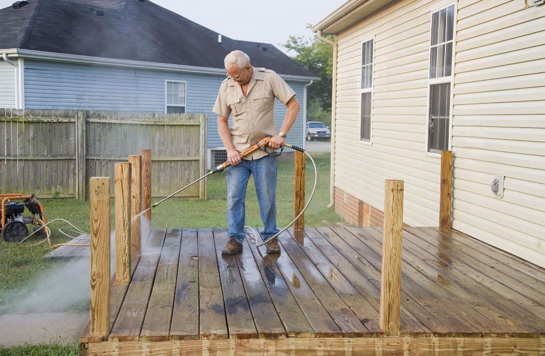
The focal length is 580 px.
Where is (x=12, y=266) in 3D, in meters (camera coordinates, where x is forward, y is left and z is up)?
(6.66, 3.00, -1.02)

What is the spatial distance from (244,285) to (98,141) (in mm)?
8872

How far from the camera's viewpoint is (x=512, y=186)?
525cm

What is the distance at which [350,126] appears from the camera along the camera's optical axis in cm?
1105

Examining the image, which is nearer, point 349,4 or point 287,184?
point 349,4

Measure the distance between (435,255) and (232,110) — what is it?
7.37 ft

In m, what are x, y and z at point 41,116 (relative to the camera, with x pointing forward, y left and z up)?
(11.84, 4.74, 1.26)

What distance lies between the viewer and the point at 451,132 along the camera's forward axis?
6422 millimetres

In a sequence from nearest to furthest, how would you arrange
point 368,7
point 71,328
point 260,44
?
point 71,328, point 368,7, point 260,44

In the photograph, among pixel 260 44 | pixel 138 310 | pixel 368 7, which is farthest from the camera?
pixel 260 44

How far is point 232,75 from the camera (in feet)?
15.9

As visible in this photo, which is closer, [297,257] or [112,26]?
[297,257]

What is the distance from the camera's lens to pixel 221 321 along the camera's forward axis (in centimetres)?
347

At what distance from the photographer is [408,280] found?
14.5 ft

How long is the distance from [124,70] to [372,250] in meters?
13.6

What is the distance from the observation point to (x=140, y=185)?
515 cm

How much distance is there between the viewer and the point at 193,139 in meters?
12.7

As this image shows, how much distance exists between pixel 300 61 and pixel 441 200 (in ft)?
114

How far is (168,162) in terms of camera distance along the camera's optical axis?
12547 mm

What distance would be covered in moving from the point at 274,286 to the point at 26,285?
3.08 meters

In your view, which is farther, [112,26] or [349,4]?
[112,26]

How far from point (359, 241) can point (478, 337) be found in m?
2.50

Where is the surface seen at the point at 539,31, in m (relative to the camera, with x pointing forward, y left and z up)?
(4.85, -2.24, 1.23)
